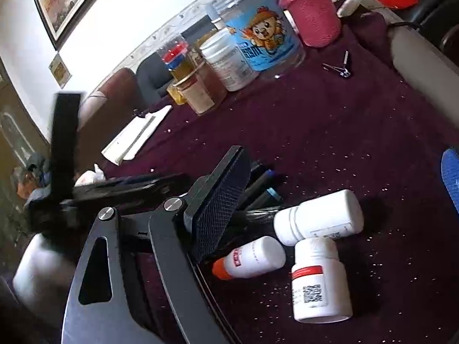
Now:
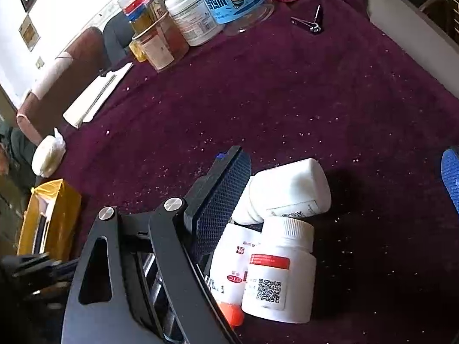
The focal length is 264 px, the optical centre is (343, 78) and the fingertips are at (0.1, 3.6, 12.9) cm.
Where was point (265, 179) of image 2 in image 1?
[307, 208]
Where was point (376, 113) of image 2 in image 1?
[398, 149]
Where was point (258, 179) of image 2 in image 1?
[302, 207]
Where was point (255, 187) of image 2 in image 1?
[299, 214]
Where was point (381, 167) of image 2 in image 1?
[404, 194]
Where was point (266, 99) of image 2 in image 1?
[304, 140]
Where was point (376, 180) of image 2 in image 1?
[400, 205]
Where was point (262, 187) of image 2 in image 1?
[305, 214]
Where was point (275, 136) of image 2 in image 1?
[315, 172]
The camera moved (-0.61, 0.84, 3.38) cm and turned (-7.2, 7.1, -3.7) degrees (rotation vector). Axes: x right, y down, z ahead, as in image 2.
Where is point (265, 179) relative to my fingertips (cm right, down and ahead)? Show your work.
In image 1: (307, 208)
Lens distortion: too large to triangulate
Estimated depth: about 13.9 cm
Right of the camera: about -4.5 cm
Down from the camera: about 5.8 cm
Offset = (right, down, depth) - fingertips = (-4.5, 5.8, 13.9) - (0.1, 3.6, 12.9) = (-4.6, 2.2, 1.0) cm
Would closing now pinch that exact spot? no
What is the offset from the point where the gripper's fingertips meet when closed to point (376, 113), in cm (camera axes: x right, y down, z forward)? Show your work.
In image 1: (398, 149)
Lens distortion: too large to triangulate
Estimated depth: about 18.8 cm
Right of the camera = (x - centre x) * depth / focal length = (376 - 343) * 18.8 / 264 = 2.4 cm
Down from the camera = (y - centre y) * depth / focal length = (113 - 78) * 18.8 / 264 = 2.5 cm
Offset = (right, down, depth) - fingertips = (2.4, 2.5, 18.8) - (0.1, 3.6, 12.9) = (2.3, -1.1, 5.9) cm
Would closing now pinch that exact spot? no
